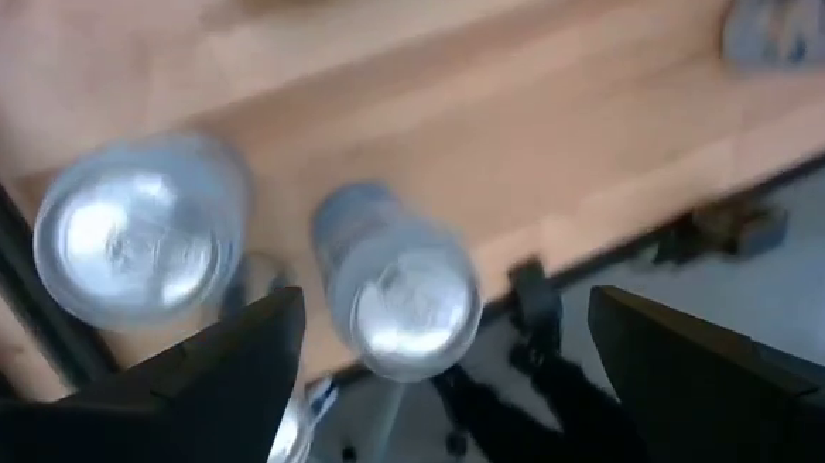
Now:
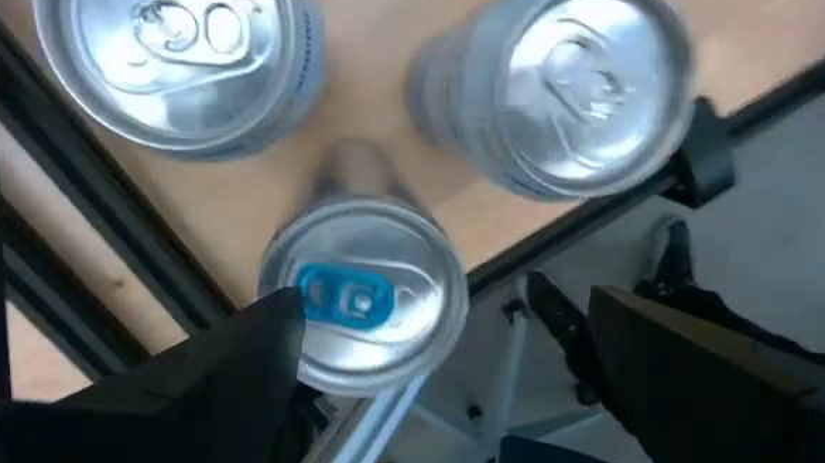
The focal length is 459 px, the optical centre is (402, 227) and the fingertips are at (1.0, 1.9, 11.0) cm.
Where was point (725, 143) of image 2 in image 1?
[548, 292]
